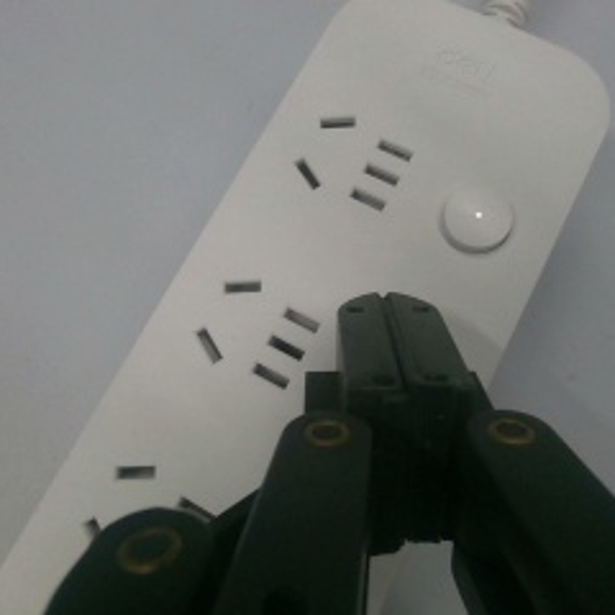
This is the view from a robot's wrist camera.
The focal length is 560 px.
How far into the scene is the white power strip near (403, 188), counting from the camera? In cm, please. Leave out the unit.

11.7

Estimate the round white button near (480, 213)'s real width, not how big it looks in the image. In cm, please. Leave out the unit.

1.4

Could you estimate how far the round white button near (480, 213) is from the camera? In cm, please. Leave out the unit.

11.4

